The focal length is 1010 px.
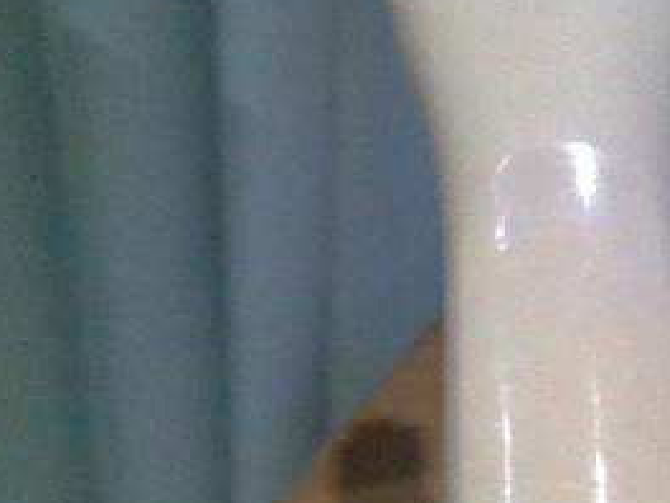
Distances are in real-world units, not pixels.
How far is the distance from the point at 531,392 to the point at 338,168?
0.616 metres

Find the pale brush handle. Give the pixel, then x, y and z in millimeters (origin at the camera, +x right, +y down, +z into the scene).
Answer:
(559, 275), at (19, 2, 86)

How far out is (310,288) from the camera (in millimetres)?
731

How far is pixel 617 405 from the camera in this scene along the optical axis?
0.079 meters

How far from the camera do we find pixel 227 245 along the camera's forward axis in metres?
0.738

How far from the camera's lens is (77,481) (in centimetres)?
88.0

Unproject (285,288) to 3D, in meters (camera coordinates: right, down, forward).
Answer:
(-0.033, 0.027, 0.727)

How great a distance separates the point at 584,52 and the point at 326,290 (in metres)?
0.642

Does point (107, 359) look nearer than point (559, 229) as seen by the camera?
No

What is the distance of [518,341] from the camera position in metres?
0.084

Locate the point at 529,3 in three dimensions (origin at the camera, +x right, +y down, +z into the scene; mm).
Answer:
(18, -23, 97)

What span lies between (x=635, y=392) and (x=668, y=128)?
0.095ft

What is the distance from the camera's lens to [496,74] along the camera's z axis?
0.317 feet

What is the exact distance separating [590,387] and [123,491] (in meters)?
0.815

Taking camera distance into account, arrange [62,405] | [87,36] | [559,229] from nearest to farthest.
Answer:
1. [559,229]
2. [87,36]
3. [62,405]

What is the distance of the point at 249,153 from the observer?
693 mm

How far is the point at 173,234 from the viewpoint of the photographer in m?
0.748
